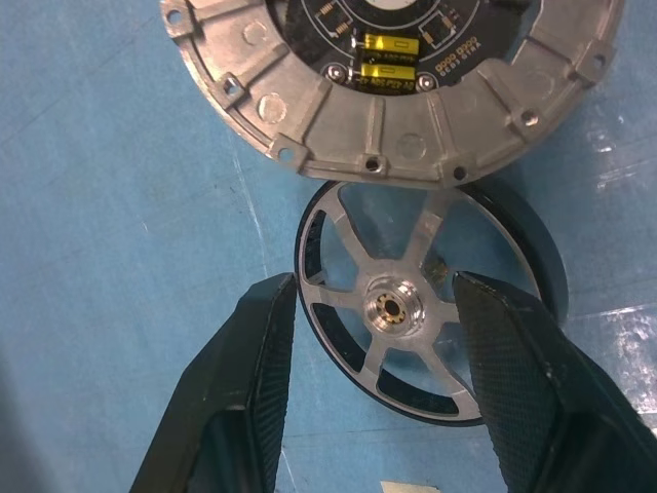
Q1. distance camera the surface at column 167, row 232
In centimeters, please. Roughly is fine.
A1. 19 centimetres

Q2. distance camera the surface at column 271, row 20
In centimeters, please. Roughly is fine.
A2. 8 centimetres

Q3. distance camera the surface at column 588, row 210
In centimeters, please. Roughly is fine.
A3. 12 centimetres

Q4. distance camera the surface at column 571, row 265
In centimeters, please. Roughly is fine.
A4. 12 centimetres

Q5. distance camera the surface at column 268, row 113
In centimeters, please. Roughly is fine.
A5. 9 centimetres

